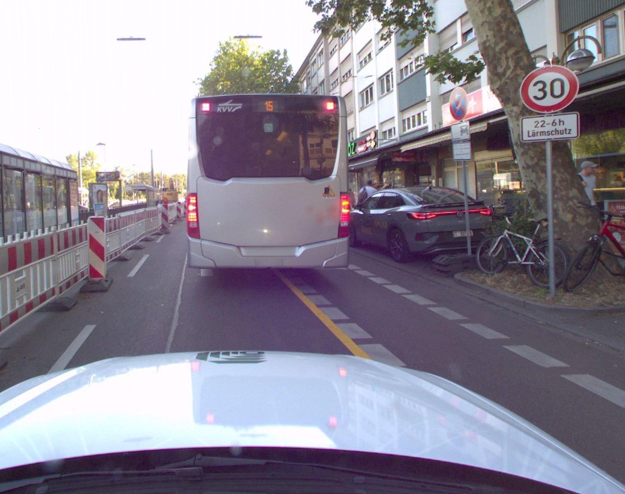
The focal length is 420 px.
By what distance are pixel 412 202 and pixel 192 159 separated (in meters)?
5.05

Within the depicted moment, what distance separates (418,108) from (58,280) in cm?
2000

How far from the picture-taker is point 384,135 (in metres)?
27.1

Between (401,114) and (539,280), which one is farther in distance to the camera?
(401,114)

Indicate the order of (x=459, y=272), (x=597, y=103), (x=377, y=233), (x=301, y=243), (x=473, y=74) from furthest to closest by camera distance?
(x=597, y=103)
(x=377, y=233)
(x=459, y=272)
(x=473, y=74)
(x=301, y=243)

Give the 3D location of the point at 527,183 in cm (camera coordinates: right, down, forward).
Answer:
(292, -92, 662)

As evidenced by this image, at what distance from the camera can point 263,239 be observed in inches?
253

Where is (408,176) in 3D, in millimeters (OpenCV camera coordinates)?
(4932, -3832, 23919)

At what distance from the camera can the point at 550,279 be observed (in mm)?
6768

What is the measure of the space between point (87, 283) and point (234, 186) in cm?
293

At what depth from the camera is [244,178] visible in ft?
20.4

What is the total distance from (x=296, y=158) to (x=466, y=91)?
131 inches

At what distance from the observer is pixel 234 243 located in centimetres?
630

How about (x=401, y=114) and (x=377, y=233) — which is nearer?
(x=377, y=233)

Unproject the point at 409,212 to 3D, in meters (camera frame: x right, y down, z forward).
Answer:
(1.89, -0.74, 9.17)

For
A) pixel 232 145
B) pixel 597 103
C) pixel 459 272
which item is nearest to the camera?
pixel 232 145

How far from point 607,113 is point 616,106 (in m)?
0.23

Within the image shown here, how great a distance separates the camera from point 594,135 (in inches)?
597

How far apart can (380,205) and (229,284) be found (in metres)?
5.28

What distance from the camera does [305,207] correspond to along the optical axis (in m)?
6.46

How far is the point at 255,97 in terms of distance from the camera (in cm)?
616

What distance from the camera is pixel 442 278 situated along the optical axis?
8.00 m

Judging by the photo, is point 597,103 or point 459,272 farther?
point 597,103
